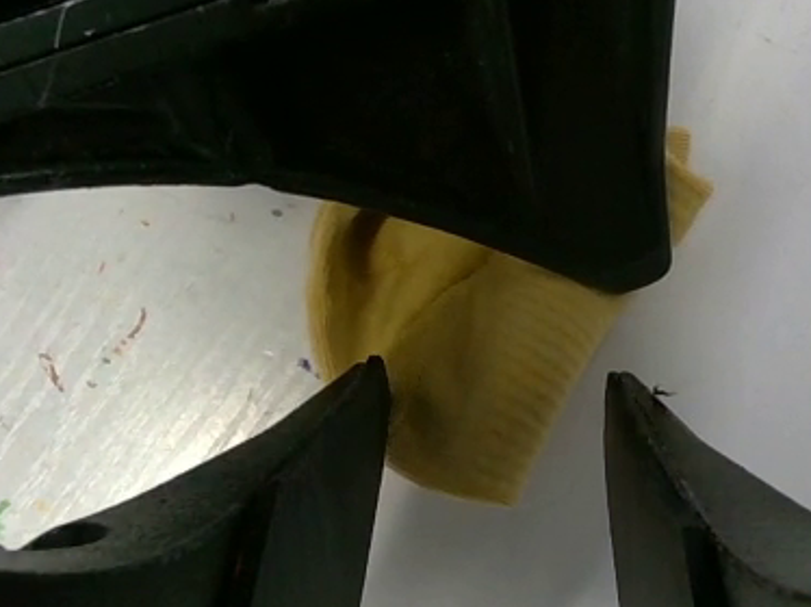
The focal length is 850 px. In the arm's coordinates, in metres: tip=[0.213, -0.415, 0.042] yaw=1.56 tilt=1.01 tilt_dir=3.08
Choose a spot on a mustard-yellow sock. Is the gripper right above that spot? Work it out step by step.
Mustard-yellow sock: at (484, 337)
Spot straight below the gripper: (491, 388)
Offset right in the image ≈ -0.001 m
Offset up in the image ≈ 0.009 m
Image right, in the arm's axes = (cos(yaw), sin(yaw)) = (cos(1.56), sin(1.56)) = (0.011, 1.000)
Image up, in the arm's axes = (-sin(yaw), cos(yaw)) = (-1.000, 0.011)
Move = offset right × image right + offset up × image up = -0.001 × (0.011, 1.000) + 0.009 × (-1.000, 0.011) = (-0.009, -0.001) m
Goal = tip + move = (0.213, -0.415) + (-0.009, -0.001) = (0.204, -0.416) m
Distance to move = √((-0.009)² + (-0.001)²) = 0.009 m
Lined up (within 0.02 m)? 0.009 < 0.02, so yes
